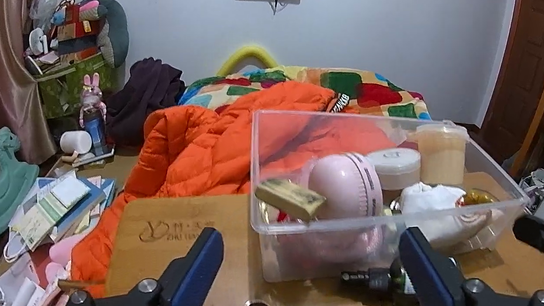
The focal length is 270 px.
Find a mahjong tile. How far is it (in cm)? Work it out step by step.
Location: (290, 199)
Edges: (259, 183), (317, 212)
Size in the image = sqrt((317 - 259)**2 + (212 - 183)**2) = 65 px
Actual size ~ 4.0 cm
Distance = focal length * actual size / size in the image = 270 * 4.0 / 65 = 16.6 cm
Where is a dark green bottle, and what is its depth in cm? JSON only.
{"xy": [382, 277], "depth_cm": 18.1}
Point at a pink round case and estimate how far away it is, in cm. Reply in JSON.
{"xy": [347, 188], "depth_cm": 16.7}
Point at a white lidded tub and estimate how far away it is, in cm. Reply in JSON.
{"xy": [393, 162], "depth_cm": 27.7}
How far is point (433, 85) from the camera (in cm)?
205.1
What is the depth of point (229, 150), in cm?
32.9
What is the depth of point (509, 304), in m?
0.058
